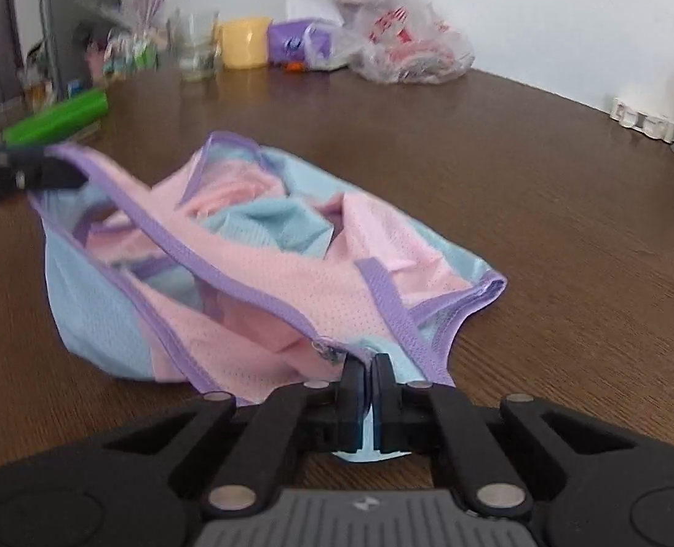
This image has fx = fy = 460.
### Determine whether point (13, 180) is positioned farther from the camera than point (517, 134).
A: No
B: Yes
A

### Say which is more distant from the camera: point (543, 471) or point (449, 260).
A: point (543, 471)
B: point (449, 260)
B

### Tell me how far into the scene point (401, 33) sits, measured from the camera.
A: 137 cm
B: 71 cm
B

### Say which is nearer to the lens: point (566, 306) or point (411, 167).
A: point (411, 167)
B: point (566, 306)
B

